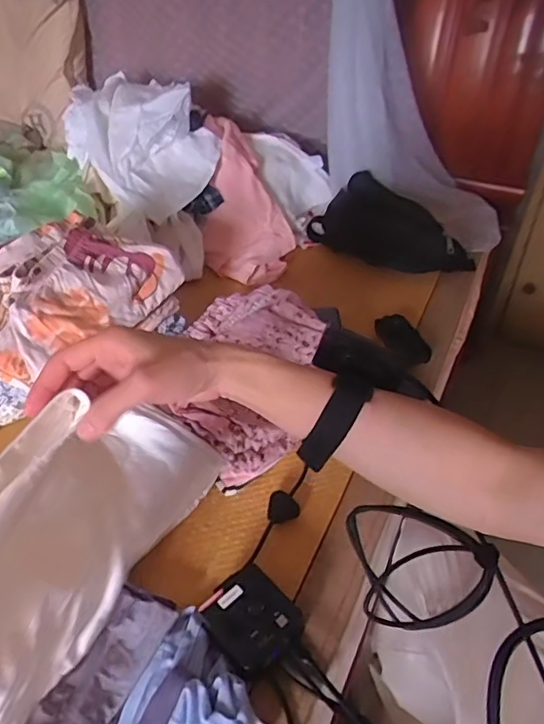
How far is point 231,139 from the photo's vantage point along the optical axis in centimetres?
107.6

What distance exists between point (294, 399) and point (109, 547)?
20.9 centimetres

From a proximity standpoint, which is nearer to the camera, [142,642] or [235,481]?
[142,642]

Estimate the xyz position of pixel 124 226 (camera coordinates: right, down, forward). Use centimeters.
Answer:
(-27.0, -25.0, 102.3)

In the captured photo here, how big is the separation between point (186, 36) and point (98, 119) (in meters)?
0.27

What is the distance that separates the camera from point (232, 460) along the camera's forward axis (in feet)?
2.16

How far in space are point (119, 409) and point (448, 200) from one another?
927 mm

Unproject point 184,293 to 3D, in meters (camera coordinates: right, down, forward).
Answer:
(-0.159, -0.125, 1.009)

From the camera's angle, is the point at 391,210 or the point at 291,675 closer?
the point at 291,675

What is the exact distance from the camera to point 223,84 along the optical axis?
1.19 m

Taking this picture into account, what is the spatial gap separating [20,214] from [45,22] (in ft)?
1.75

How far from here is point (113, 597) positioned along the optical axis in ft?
1.56

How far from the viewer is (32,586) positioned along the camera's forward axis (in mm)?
376

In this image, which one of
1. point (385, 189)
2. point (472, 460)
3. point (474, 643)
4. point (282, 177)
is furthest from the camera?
point (282, 177)

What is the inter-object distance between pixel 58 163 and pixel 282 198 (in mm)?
485

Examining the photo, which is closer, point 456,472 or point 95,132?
point 456,472

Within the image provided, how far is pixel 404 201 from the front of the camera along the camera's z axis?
0.99 m

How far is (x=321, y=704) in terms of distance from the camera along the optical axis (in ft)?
1.69

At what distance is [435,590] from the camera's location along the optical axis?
56.6 cm

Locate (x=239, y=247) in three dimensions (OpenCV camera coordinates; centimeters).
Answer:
(-5.9, -20.7, 100.9)

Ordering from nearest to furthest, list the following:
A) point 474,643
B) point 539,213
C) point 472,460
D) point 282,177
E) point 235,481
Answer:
1. point 472,460
2. point 474,643
3. point 235,481
4. point 282,177
5. point 539,213

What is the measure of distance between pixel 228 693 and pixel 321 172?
0.93 m

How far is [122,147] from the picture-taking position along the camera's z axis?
105.8 cm
